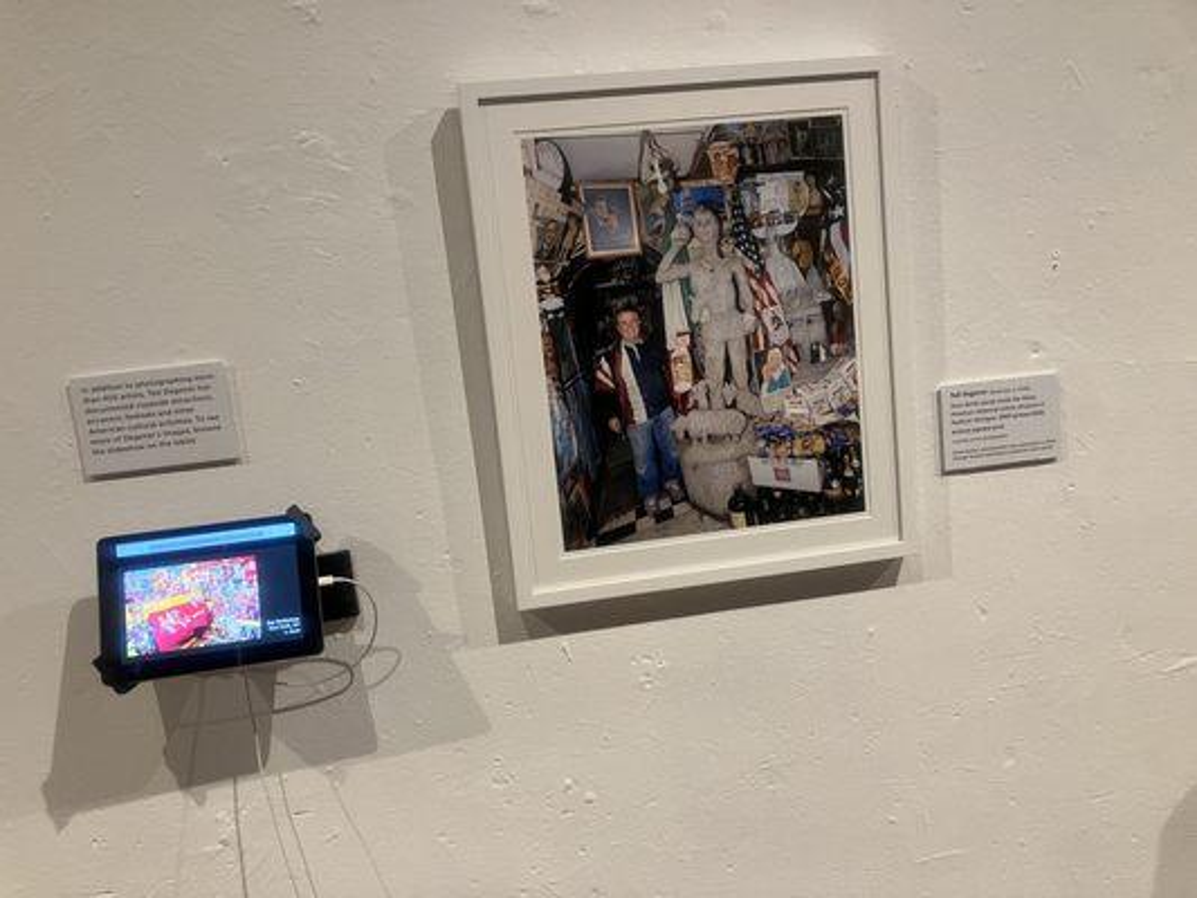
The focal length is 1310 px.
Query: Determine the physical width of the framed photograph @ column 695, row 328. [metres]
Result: 0.40 metres.
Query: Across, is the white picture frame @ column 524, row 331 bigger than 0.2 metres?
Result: Yes.
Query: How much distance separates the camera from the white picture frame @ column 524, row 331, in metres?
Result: 1.25 metres.
